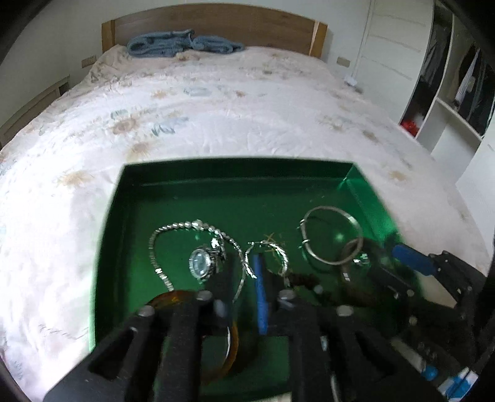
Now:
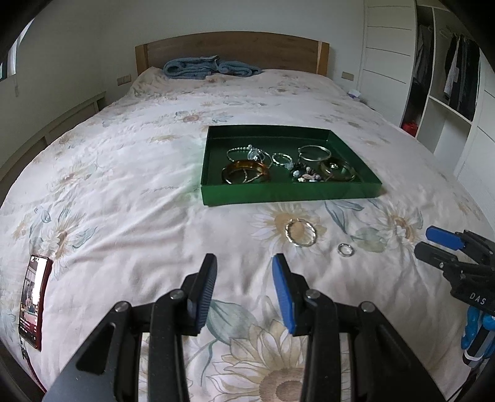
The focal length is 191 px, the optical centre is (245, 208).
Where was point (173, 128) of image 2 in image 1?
[89, 152]
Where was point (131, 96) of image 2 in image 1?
[86, 82]
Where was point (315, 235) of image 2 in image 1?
out of view
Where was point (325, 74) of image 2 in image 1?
[319, 56]
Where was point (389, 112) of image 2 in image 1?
[389, 106]
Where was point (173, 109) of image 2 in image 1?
[113, 106]
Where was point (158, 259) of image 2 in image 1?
out of view
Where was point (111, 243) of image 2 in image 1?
out of view
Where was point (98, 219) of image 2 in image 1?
out of view
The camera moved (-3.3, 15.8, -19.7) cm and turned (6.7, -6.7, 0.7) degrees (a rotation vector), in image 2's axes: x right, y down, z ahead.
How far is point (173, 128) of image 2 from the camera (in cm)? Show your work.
Same point in image 1: (89, 152)
Lens distortion: too large to triangulate
Estimated depth ~ 47.2 cm
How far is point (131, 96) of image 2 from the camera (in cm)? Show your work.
Same point in image 1: (86, 82)
Lens distortion: too large to triangulate
Estimated depth ~ 97.8 cm
